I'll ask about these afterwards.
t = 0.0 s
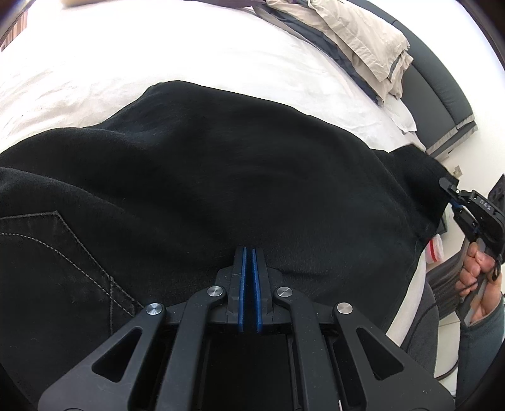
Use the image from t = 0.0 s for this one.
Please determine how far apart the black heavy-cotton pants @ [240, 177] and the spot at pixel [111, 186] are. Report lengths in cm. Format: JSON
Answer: {"estimate_cm": 8.9}
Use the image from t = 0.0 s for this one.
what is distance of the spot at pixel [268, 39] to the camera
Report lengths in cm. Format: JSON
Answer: {"estimate_cm": 35.8}
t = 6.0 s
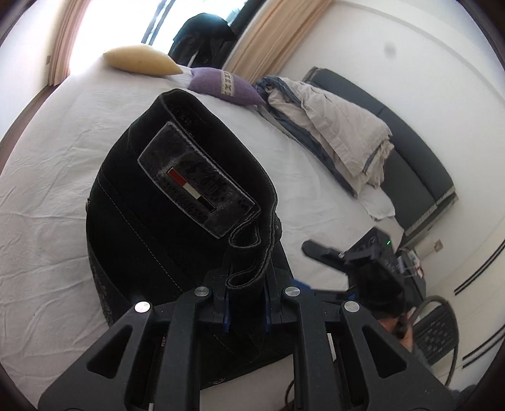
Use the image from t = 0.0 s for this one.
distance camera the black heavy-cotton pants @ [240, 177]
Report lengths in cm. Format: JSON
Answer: {"estimate_cm": 14.0}
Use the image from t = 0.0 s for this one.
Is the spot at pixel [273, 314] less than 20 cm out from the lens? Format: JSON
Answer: {"estimate": true}
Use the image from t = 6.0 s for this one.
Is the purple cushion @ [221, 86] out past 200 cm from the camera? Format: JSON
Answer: {"estimate": false}
